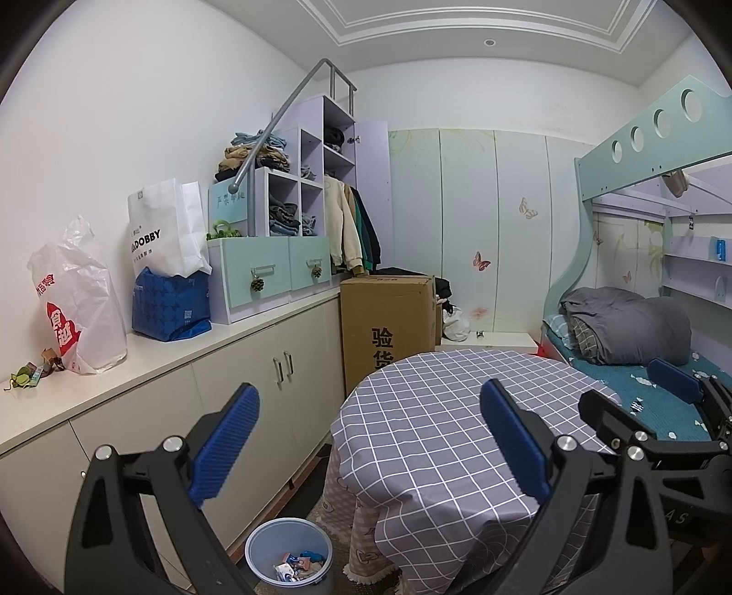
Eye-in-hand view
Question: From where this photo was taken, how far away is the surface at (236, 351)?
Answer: 2.6 feet

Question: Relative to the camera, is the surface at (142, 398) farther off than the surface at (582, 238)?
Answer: no

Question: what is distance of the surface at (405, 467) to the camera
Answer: 1.1 feet

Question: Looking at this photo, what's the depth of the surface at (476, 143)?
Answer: 5.4 feet

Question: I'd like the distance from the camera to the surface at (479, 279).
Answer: 6.0 feet

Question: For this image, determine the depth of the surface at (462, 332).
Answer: 5.7 feet

